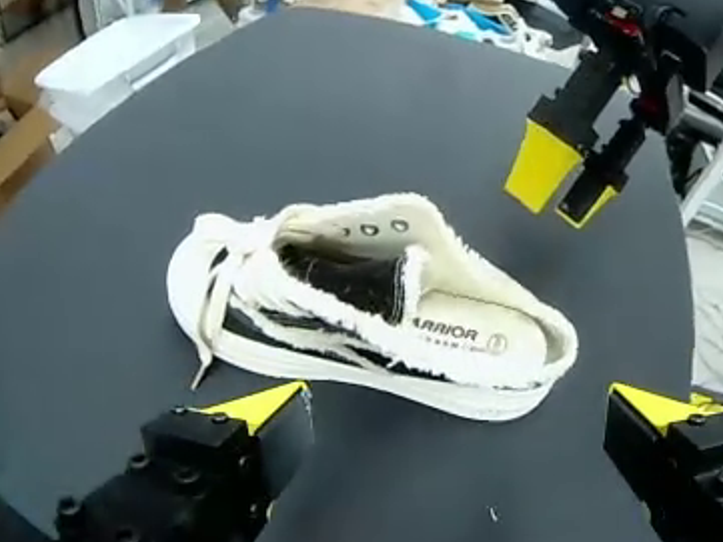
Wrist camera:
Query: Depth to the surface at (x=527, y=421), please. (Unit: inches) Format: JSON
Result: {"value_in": 9.5}
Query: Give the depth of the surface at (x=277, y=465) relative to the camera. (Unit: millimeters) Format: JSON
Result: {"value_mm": 91}
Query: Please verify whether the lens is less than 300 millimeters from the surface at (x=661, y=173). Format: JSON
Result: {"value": false}
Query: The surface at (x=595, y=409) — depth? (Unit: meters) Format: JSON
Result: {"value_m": 0.243}
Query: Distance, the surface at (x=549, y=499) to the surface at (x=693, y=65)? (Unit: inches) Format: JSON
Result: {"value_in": 10.2}
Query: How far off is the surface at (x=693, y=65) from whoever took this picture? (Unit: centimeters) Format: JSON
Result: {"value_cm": 14.2}
